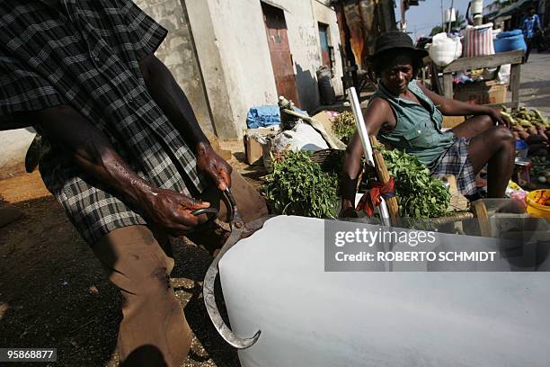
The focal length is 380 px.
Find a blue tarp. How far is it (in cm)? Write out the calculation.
Location: (266, 116)
Opposite edges: (246, 120), (305, 111)
Span in pixels = sqrt((305 - 246)^2 + (120 - 111)^2) = 60 px
Real span ≈ 64.0 cm
Distance from the camera = focal length * real span / span in pixels = 380 * 64.0 / 60 = 405.3 cm
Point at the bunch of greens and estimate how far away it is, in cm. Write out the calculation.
Location: (300, 186)
Opposite edges: (273, 172), (335, 206)
Span in pixels = sqrt((335 - 273)^2 + (206 - 172)^2) = 71 px
Real span ≈ 35.1 cm
Distance from the camera = focal length * real span / span in pixels = 380 * 35.1 / 71 = 187.9 cm
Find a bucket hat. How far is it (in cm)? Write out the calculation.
Location: (395, 45)
Opposite edges: (376, 43), (427, 51)
Span in pixels = sqrt((427 - 376)^2 + (51 - 43)^2) = 52 px
Real span ≈ 25.0 cm
Distance from the camera = focal length * real span / span in pixels = 380 * 25.0 / 52 = 182.7 cm
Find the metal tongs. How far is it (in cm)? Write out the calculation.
Location: (213, 271)
Opposite edges: (226, 341), (229, 190)
Span in pixels = sqrt((229 - 226)^2 + (341 - 190)^2) = 151 px
Real span ≈ 44.2 cm
Distance from the camera = focal length * real span / span in pixels = 380 * 44.2 / 151 = 111.2 cm
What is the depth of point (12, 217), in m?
2.844
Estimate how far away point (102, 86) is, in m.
1.305
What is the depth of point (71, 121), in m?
1.214
